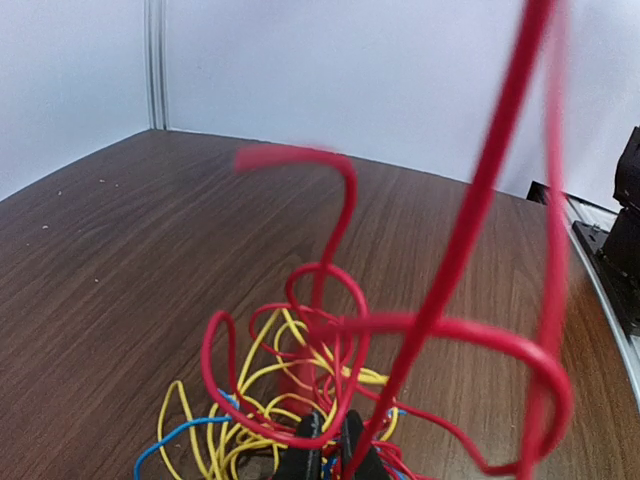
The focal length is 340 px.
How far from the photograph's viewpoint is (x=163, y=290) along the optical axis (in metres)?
0.215

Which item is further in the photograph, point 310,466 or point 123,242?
point 123,242

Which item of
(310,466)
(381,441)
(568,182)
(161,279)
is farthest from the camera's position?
(568,182)

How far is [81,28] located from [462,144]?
63.6cm

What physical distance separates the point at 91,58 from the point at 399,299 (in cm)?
59.6

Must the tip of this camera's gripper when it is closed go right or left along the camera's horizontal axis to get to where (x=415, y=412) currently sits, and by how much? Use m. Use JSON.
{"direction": "right", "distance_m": 0.044}

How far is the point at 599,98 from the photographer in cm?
35.4

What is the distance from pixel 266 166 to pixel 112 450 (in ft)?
1.067

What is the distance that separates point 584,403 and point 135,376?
10.63 inches

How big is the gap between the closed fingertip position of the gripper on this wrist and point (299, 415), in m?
0.060

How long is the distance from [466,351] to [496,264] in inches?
4.58

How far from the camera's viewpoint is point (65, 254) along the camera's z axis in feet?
0.767

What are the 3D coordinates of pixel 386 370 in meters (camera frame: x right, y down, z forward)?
(0.032, 0.067, 0.179)

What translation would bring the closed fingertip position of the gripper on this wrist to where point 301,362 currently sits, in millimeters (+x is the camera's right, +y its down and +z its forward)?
(-15, 6, 76)

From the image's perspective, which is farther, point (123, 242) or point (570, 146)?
point (570, 146)

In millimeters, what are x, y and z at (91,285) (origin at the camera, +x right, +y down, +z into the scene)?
(-178, 26, 209)

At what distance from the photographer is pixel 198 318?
19.9 centimetres

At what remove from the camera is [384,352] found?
19.0 cm

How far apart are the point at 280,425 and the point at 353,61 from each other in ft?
1.571

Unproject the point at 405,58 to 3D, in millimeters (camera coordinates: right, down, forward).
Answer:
(111, -275, 422)

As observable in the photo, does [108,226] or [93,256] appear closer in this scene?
[93,256]

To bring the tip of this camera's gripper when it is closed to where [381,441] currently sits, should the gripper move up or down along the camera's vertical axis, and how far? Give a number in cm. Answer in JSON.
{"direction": "down", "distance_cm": 3.5}

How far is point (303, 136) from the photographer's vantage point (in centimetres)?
53.4

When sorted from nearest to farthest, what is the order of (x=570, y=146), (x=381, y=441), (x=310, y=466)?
(x=310, y=466), (x=381, y=441), (x=570, y=146)

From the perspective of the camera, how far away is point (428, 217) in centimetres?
33.5

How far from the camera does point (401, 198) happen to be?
0.368 metres

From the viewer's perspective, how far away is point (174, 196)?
33.0 centimetres
